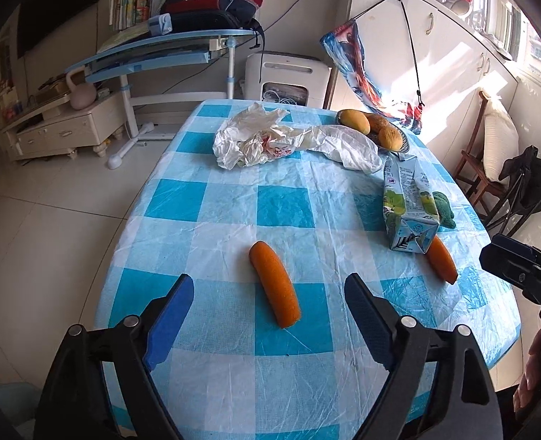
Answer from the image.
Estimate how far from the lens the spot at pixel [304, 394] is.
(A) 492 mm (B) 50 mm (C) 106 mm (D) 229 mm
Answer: (C)
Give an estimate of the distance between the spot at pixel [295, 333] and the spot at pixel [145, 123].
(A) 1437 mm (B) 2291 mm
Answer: (A)
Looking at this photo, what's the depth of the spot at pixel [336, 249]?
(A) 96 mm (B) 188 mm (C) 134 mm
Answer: (B)
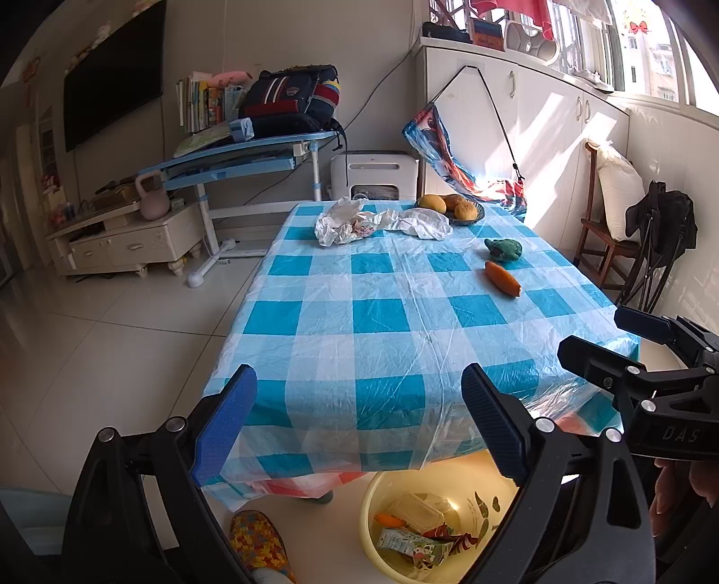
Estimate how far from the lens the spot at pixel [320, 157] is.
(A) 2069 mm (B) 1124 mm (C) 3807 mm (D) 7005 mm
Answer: (B)
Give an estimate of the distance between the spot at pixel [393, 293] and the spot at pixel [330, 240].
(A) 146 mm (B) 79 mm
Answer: (A)
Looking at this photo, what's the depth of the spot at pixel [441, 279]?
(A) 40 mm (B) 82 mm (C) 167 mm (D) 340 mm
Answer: (D)
